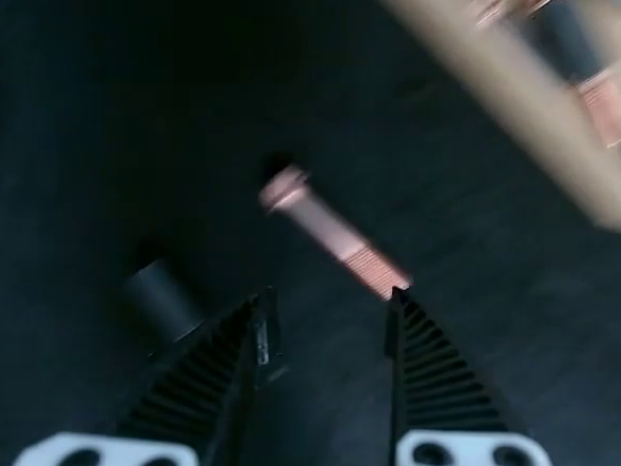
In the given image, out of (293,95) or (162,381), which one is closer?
(162,381)

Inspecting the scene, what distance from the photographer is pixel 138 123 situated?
0.724 feet

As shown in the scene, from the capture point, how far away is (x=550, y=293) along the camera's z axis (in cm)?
22.6

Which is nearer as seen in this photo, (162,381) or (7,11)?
(162,381)

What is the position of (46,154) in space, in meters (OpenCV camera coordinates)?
(-0.123, -0.037, 0.222)

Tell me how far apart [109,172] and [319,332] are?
0.12 m

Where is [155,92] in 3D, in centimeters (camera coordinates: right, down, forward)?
(-7.1, -6.5, 21.9)

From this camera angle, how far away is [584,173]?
0.716 feet

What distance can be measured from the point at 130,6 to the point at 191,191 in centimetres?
8.7

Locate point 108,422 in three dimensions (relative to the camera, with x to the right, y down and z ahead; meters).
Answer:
(-0.035, 0.033, 0.084)

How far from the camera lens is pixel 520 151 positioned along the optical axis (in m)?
0.22

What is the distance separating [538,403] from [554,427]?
0.58 inches

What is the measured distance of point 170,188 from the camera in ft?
0.74

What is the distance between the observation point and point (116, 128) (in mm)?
221

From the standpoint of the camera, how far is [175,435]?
83mm

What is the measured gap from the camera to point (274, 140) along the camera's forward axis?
0.22 m

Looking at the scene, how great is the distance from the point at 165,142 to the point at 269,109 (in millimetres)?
51

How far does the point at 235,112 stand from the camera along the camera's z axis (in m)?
0.22

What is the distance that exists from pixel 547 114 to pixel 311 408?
0.17m

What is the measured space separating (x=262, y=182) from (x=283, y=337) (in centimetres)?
7.5

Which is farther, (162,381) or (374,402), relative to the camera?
(374,402)
